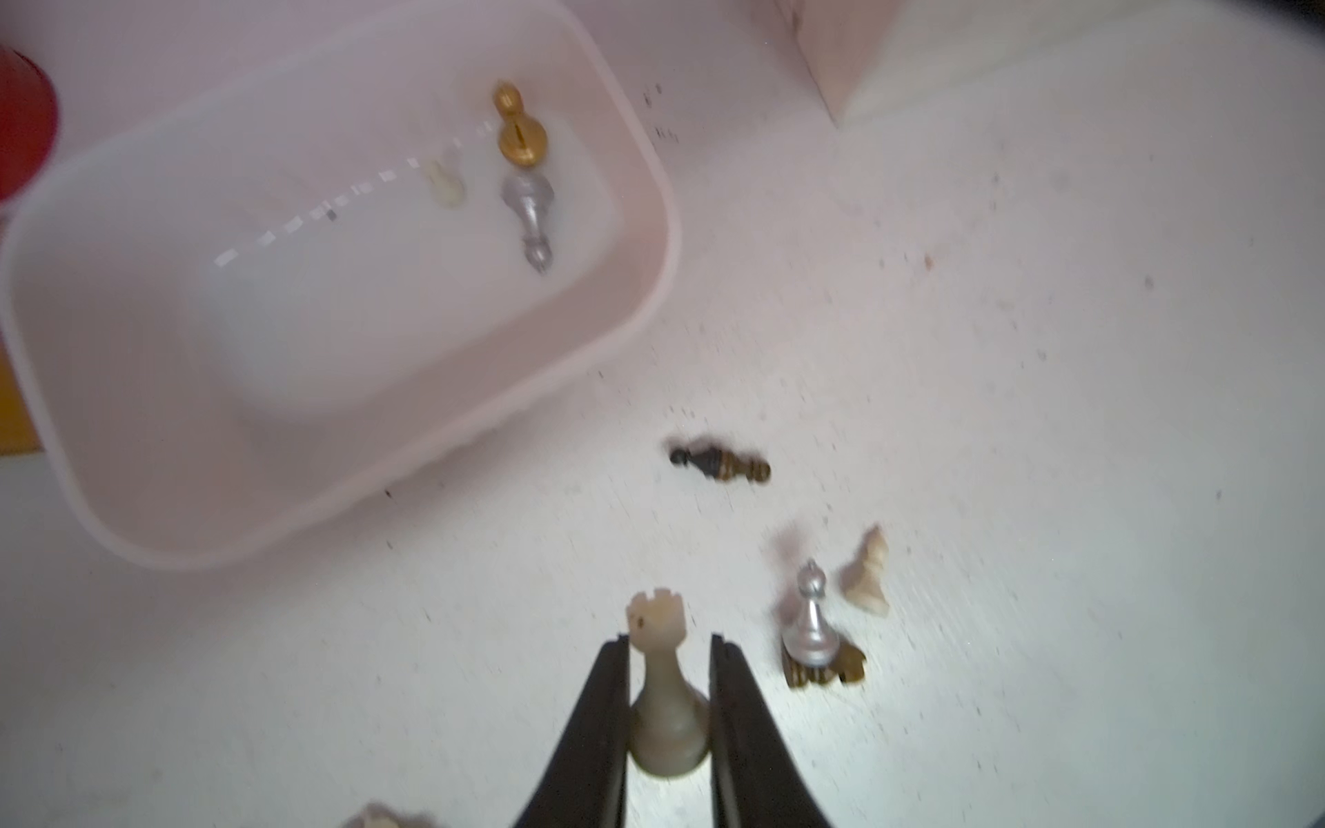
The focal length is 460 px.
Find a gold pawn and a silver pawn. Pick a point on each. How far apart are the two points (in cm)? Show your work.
Gold pawn: at (522, 142), depth ~ 24.1 cm
Silver pawn: at (526, 191), depth ~ 24.5 cm
Offset in the image plane ~ 2.2 cm
Depth offset = 24.5 - 24.1 = 0.4 cm
Total distance = sqrt(offset in the image plane**2 + depth offset**2) = sqrt(2.2**2 + 0.4**2) = 2.2 cm
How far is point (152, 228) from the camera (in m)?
0.208
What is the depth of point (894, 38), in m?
0.218
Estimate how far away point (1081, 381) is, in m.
0.249
